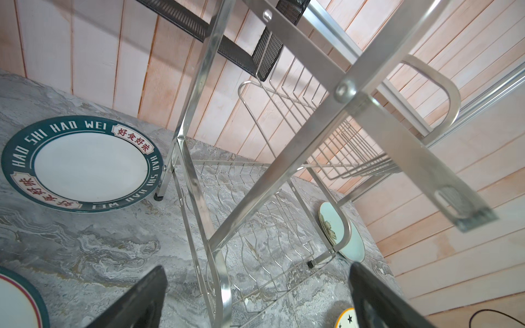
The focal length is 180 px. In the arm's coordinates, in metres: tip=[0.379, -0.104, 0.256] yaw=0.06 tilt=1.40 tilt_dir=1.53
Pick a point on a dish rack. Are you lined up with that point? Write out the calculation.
Dish rack: at (284, 164)
Where the gripper would land, going straight down: below the picture
Gap right in the picture ≈ 0.001 m
Gap up in the picture ≈ 0.051 m
Picture right, in the arm's axes = (cos(yaw), sin(yaw)) = (cos(0.06), sin(0.06)) = (0.998, 0.060)
Picture up, in the arm's axes = (-sin(yaw), cos(yaw)) = (-0.060, 0.998)
Move = gap right × picture right + gap up × picture up = 0.001 × (0.998, 0.060) + 0.051 × (-0.060, 0.998) = (-0.002, 0.051) m
Goal = tip + move = (0.379, -0.104) + (-0.002, 0.051) = (0.377, -0.053) m
Distance to move = √((-0.002)² + 0.051²) = 0.051 m
Lined up (within 0.02 m)? 0.051 ≥ 0.02, so no
